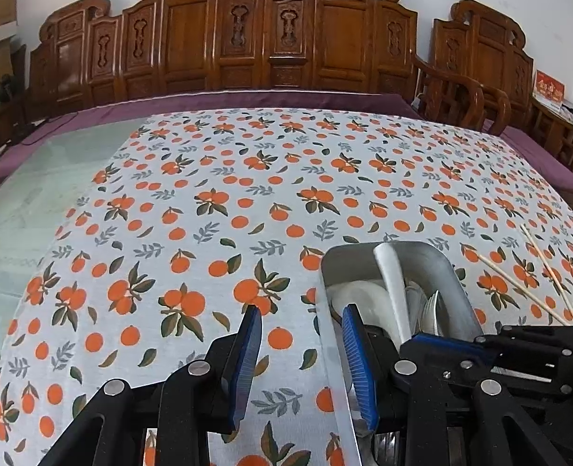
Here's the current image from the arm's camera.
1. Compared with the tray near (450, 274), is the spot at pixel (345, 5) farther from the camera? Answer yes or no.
yes
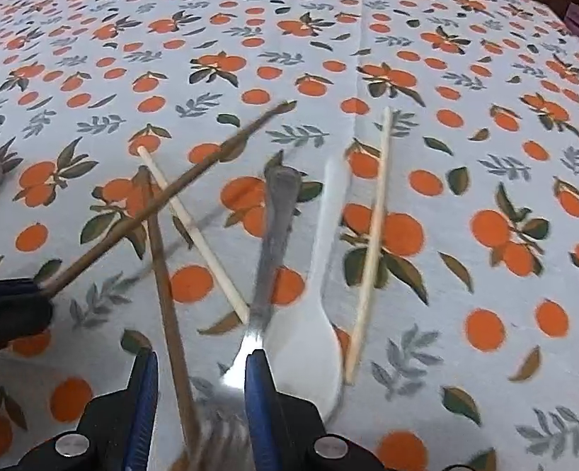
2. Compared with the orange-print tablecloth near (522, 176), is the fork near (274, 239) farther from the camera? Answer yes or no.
no
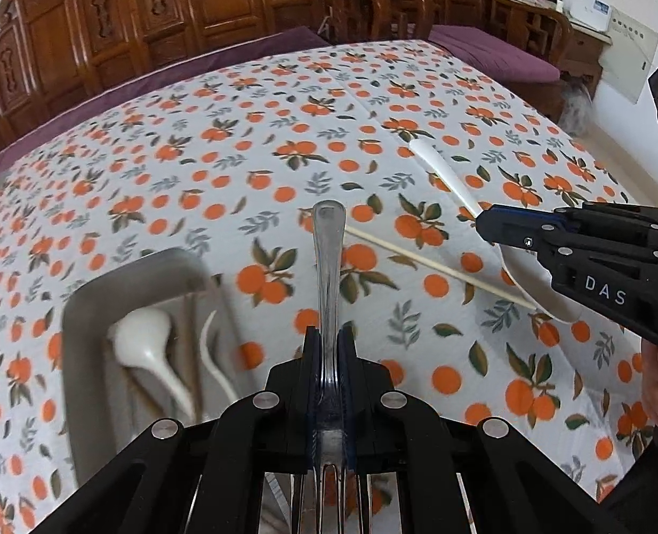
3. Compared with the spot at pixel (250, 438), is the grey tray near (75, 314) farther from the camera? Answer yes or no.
yes
